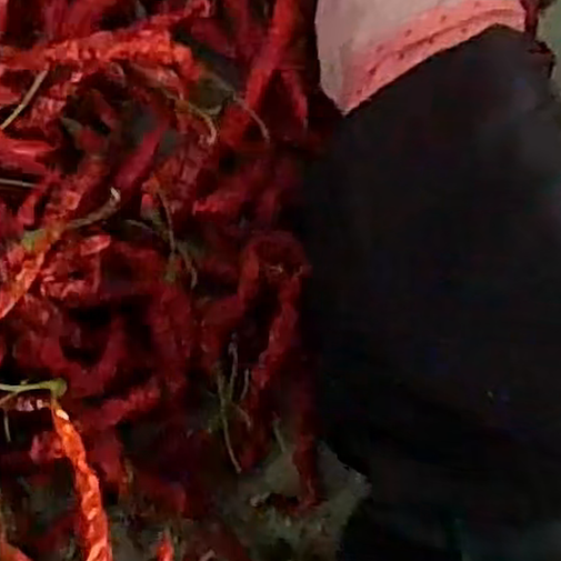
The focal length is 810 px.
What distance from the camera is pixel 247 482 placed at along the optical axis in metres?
0.456

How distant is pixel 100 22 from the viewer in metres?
0.402

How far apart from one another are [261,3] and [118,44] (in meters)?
0.096

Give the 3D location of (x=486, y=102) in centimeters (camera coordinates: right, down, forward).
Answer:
(8.2, -7.1, 35.7)

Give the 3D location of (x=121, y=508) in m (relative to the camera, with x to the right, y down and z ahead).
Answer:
(-0.087, 0.125, 0.428)

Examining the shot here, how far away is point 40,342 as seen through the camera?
1.225 ft

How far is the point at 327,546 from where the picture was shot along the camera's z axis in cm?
44.6

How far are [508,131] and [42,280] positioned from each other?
8.29 inches

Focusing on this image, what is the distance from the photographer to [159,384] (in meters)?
0.397

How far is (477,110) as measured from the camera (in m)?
0.356

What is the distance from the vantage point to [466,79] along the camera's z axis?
36.1 centimetres

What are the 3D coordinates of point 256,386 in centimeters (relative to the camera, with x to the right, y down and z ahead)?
(-1.3, 5.5, 42.0)

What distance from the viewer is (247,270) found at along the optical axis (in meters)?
0.406

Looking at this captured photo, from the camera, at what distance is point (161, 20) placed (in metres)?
0.393
